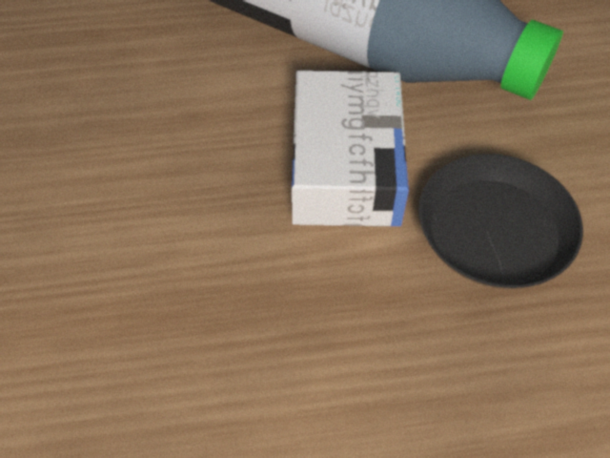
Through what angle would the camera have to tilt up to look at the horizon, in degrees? About 56 deg
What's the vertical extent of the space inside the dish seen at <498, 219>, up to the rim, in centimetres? About 1 centimeter
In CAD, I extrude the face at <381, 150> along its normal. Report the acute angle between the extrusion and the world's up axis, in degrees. About 0 deg
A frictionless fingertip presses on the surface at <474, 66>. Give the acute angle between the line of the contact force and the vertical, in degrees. About 89 deg
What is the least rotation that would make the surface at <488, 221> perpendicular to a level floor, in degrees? About 90 deg
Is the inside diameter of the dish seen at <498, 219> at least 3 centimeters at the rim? Yep
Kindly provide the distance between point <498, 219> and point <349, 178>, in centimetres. About 6 centimeters
